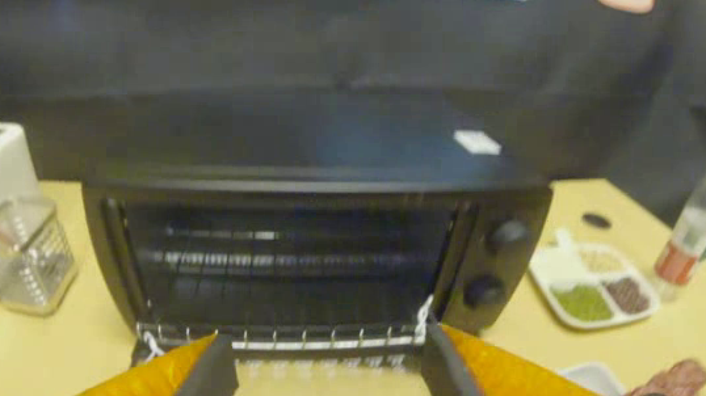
Estimate the distance between the camera and pixel (585,308). Answer: 40.5 cm
Estimate the distance between the camera and pixel (435,16). Answer: 54.6 cm
Estimate the distance between the camera and pixel (320,11). Answer: 51.5 cm
